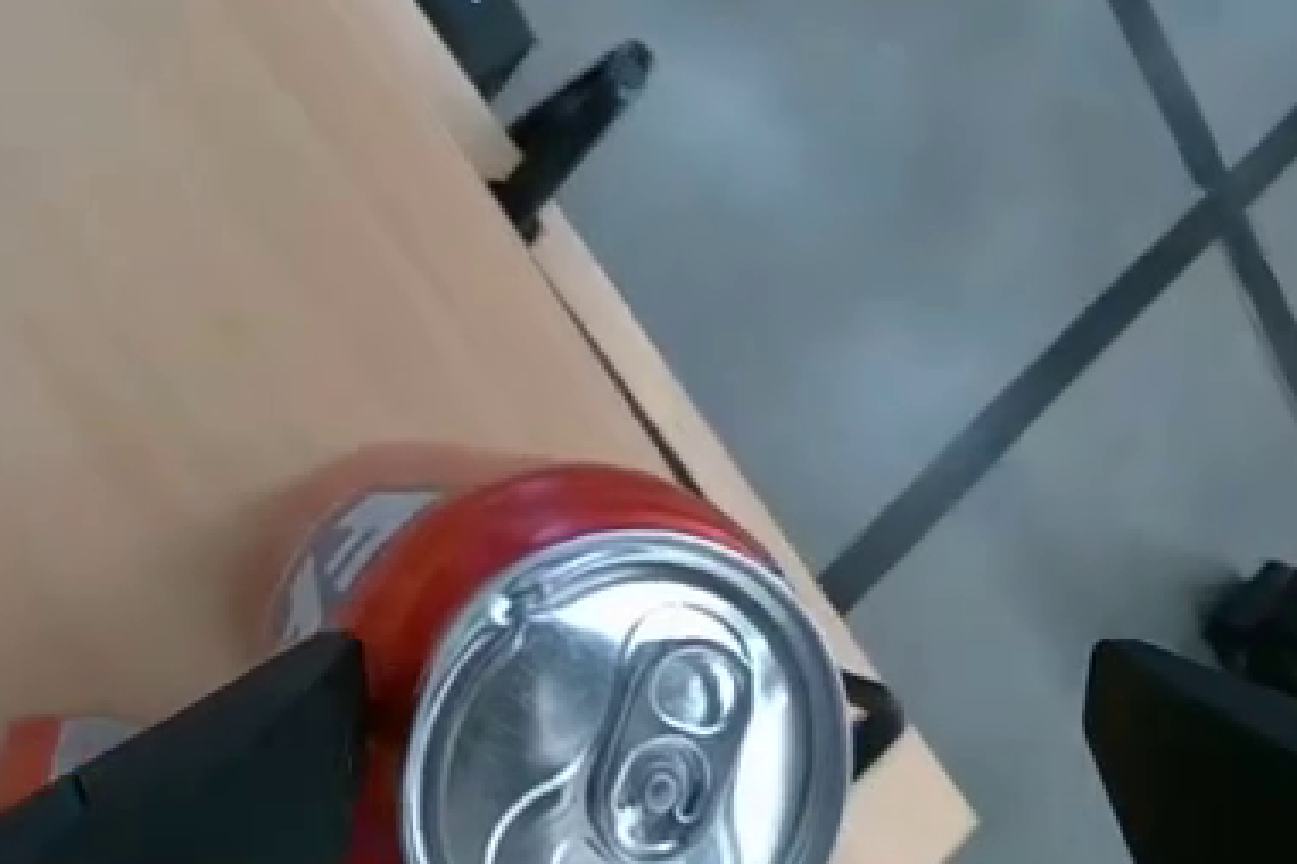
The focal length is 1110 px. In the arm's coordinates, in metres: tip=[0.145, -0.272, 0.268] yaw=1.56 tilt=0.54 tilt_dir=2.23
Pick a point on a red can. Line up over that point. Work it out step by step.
Red can: pixel (616, 766)
Spot straight below the gripper: (717, 660)
Offset right in the picture ≈ -0.012 m
Offset up in the picture ≈ -0.010 m
Picture right, in the arm's axes = (cos(yaw), sin(yaw)) = (cos(1.56), sin(1.56)) = (0.011, 1.000)
Picture up, in the arm's axes = (-sin(yaw), cos(yaw)) = (-1.000, 0.011)
Move = offset right × picture right + offset up × picture up = -0.012 × (0.011, 1.000) + (-0.010) × (-1.000, 0.011) = (0.010, -0.012) m
Target = tip + move = (0.145, -0.272) + (0.010, -0.012) = (0.155, -0.284) m
Length of the move = √(0.010² + (-0.012)²) = 0.016 m
Lined up before moving (within 0.02 m)? 0.016 < 0.02, so yes
